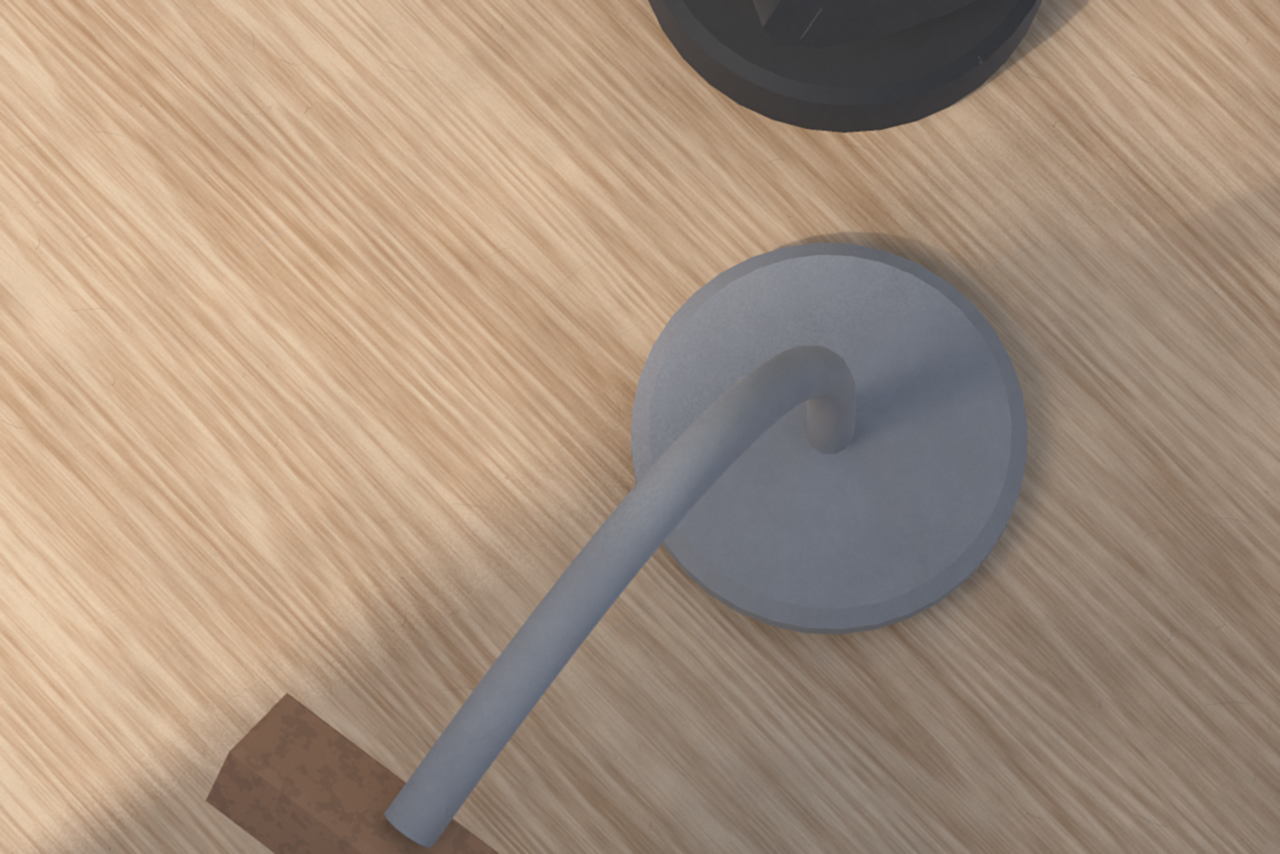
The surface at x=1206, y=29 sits 1.47 m from the camera.
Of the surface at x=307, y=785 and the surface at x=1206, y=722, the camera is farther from the surface at x=1206, y=722.
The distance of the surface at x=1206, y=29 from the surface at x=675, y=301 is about 0.18 m.
